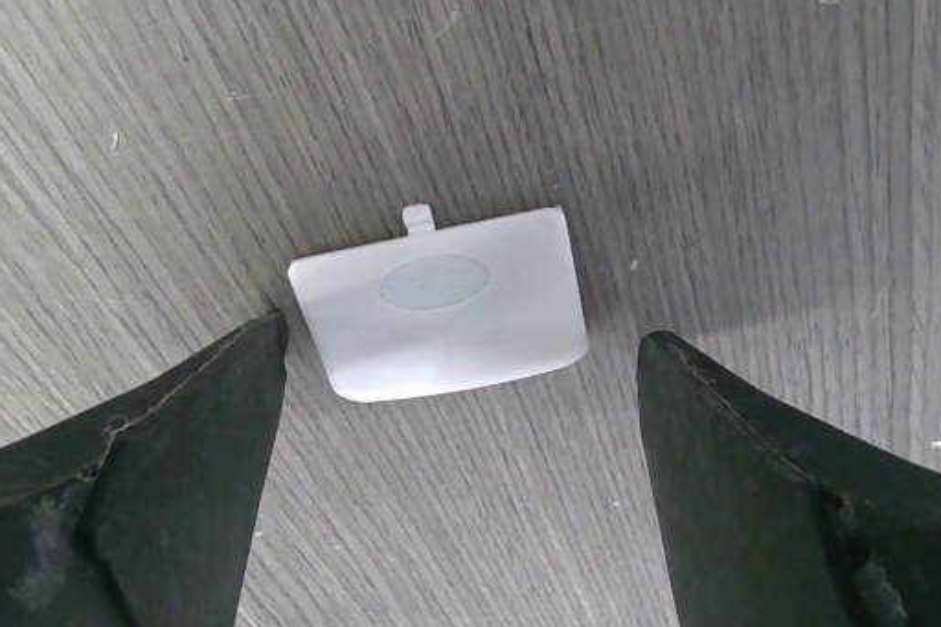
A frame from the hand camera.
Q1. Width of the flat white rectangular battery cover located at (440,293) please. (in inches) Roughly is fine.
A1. About 2 inches.

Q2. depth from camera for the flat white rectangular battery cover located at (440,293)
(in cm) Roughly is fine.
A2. About 14 centimetres.

